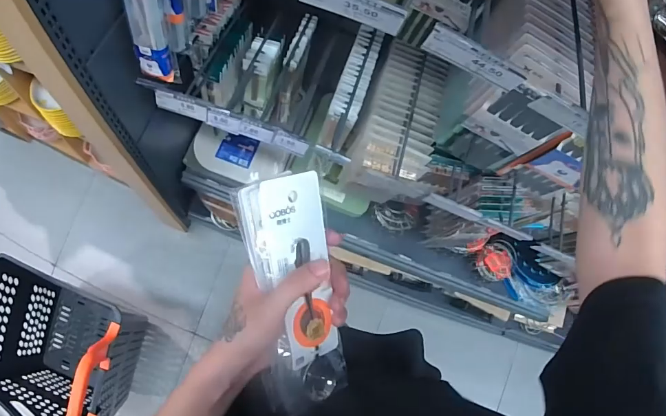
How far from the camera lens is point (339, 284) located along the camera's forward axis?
372 millimetres

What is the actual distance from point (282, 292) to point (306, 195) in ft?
0.27

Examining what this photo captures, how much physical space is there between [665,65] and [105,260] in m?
1.73

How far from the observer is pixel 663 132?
0.24m

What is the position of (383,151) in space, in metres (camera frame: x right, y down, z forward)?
(0.094, -0.106, 0.785)

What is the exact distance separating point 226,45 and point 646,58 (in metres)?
0.71

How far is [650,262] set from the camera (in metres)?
0.25

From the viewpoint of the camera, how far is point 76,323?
128.2 cm

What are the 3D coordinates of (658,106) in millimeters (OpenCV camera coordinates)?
(237, -77, 238)

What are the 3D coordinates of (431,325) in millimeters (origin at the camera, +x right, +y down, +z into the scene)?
(376, 451, 1560)

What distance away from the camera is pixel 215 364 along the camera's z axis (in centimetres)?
33.5

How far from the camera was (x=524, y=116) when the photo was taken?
52.1cm

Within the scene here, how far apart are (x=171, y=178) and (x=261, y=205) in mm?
872

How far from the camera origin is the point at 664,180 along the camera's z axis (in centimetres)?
24.2

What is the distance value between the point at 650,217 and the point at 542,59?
27.5cm

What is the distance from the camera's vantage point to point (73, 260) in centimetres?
140.4

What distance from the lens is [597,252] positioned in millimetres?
280
